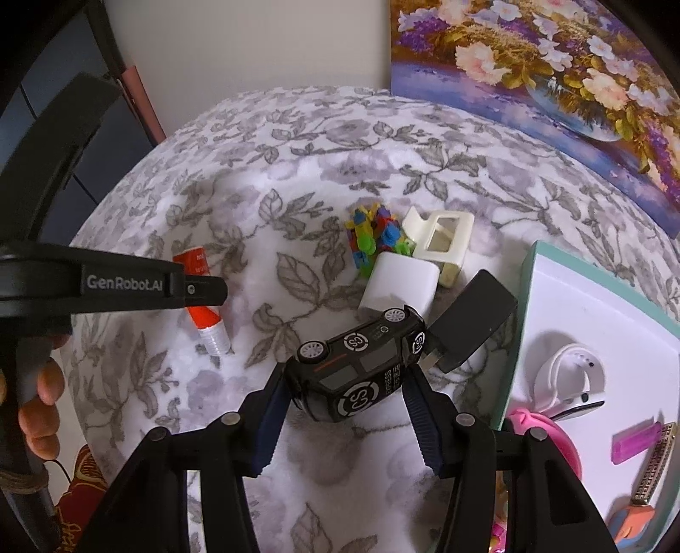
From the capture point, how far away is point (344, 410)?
0.310 feet

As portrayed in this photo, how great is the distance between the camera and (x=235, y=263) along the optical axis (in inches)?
8.23

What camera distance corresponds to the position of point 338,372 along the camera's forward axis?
9.2 cm

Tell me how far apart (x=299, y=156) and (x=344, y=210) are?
120mm

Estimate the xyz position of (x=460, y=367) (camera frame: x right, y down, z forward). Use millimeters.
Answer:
(72, 42, 148)

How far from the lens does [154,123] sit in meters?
0.897

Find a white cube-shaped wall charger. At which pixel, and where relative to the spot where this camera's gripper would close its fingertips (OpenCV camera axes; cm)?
(399,284), offset (3.1, -4.5, 2.0)

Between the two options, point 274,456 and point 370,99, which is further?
point 370,99

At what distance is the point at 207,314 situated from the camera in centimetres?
15.1

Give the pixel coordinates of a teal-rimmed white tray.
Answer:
(527, 323)

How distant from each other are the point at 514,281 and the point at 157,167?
1.909ft

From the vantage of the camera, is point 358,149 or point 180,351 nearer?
point 180,351

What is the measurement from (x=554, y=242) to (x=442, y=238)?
11.9 centimetres

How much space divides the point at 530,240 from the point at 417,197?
10.9 cm

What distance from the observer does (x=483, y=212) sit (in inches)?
7.83

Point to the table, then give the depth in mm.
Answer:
(298,178), 251 mm

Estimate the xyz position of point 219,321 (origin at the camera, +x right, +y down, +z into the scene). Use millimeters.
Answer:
(-83, 15, 158)

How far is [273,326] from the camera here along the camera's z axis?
0.177 meters

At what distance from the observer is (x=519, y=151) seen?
0.243 meters

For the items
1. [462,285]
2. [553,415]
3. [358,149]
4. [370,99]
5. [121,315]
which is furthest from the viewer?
[370,99]

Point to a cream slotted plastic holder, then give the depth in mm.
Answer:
(441, 238), 164 mm
